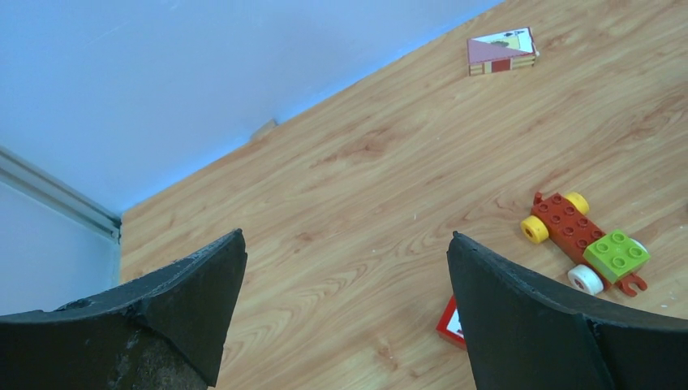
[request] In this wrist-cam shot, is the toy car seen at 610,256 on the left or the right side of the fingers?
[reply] right
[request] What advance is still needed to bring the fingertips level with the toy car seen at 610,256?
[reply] 6.5 cm
